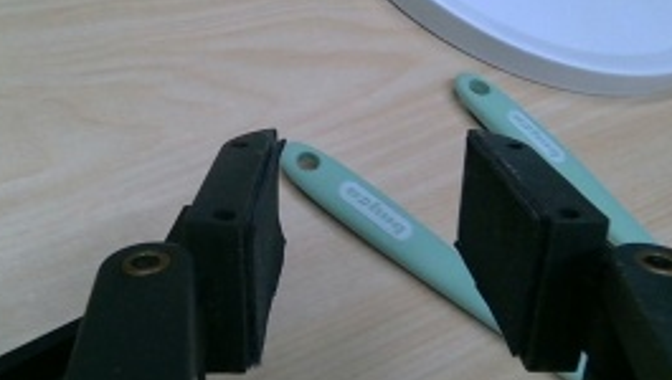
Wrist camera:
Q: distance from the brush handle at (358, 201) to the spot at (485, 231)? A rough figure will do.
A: Around 0.06 m
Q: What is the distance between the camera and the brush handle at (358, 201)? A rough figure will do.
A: Around 0.16 m
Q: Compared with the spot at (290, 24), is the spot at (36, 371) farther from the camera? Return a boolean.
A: False
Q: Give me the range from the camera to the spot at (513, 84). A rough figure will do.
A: Around 0.21 m
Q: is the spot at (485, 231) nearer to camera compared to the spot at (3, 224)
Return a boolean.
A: True
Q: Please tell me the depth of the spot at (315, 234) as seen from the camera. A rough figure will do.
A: Around 0.16 m
